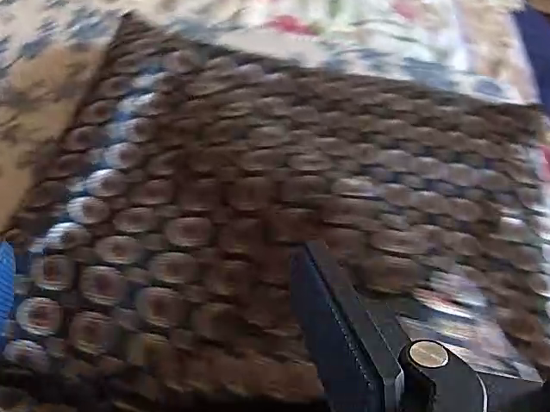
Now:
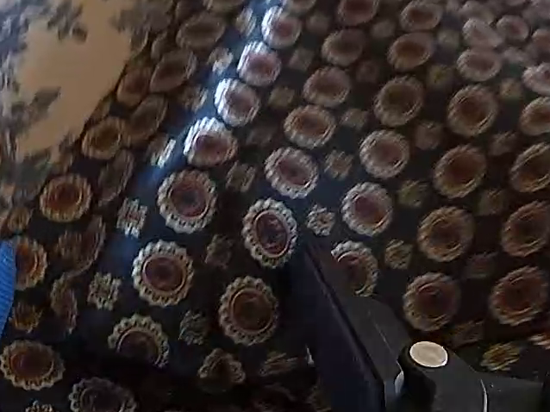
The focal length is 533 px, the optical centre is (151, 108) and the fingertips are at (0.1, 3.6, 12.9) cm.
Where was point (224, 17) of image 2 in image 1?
[80, 154]
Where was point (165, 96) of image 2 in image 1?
[38, 210]
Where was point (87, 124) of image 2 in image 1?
[1, 232]
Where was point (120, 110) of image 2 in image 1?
[17, 222]
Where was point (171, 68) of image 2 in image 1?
[43, 192]
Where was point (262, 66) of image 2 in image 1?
[110, 184]
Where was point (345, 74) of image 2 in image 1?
[169, 181]
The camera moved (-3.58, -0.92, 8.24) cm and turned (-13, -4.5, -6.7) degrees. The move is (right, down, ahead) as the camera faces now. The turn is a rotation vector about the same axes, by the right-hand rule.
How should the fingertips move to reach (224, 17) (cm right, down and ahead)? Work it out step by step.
In image 1: (80, 154)
Lens distortion: small
Corrected for the turn = (80, 154) rotated by (13, 4.5, 6.7) degrees = (124, 27)
Shift in x = 124 − 224 = -100 px
Pixels from centre = 124 − 151 = -27 px
Depth = (focal length × move right − pixels from centre × move ahead) / shift = (533 × (-3.58) − (-27) × 8.24) / (-100) = (-1908.14 − (-222.48)) / (-100) = -1685.66 / (-100) = 16.9 cm
Right of the camera = (x − centre x) × depth / focal length = (224 − 151) × 16.9 / 533 = 2.3 cm
Down from the camera = (y − centre y) × depth / focal length = (17 − 108) × 16.9 / 533 = -2.9 cm
Offset = (right, down, depth) − fingertips = (2.3, -2.9, 16.9) − (0.1, 3.6, 12.9) = (2.2, -6.5, 4.0) cm
Between the fingers? no
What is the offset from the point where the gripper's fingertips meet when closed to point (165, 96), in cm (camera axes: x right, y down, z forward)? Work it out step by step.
In image 1: (38, 210)
Lens distortion: too large to triangulate
Depth by eye ≈ 15.2 cm
Right of the camera = (x − centre x) × depth / focal length = (165 − 151) × 15.2 / 533 = 0.4 cm
Down from the camera = (y − centre y) × depth / focal length = (96 − 108) × 15.2 / 533 = -0.3 cm
Offset = (right, down, depth) − fingertips = (0.4, -0.3, 15.2) − (0.1, 3.6, 12.9) = (0.3, -3.9, 2.3) cm
Between the fingers? no
